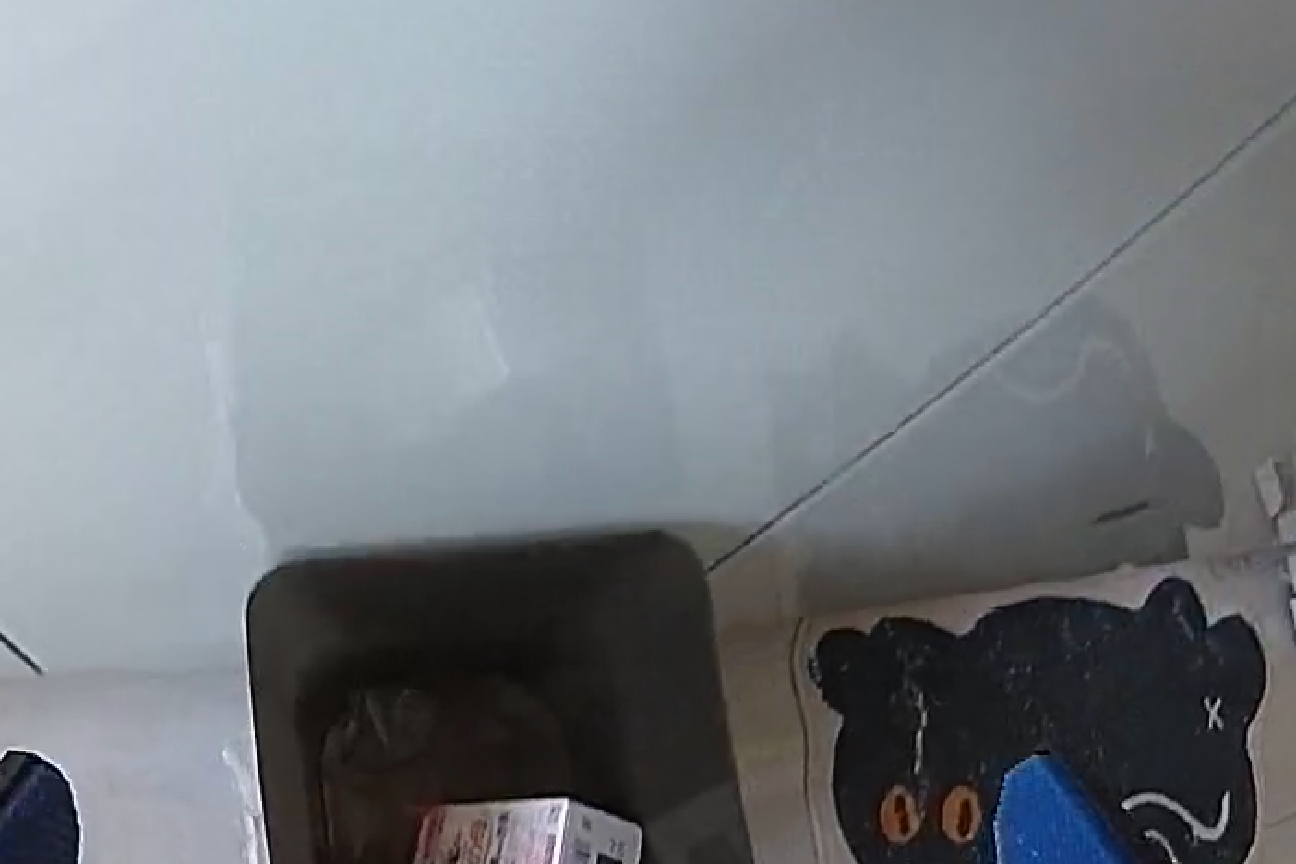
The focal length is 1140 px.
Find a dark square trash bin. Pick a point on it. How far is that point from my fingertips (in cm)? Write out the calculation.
Where the fingertips would meet: at (542, 734), depth ≈ 13.1 cm
Dark square trash bin: at (700, 730), depth ≈ 48.2 cm
Forward = object depth - fingertip depth = 48.2 - 13.1 = 35.1 cm
Right of the fingertips ≈ 6.8 cm
Down from the fingertips ≈ 9.2 cm
Straight-line distance = √(forward² + right² + down²) = √(35.1² + 6.8² + 9.2²) = 36.9 cm
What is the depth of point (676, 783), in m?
0.507
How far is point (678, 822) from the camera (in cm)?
50.9
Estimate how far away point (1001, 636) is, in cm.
93.6
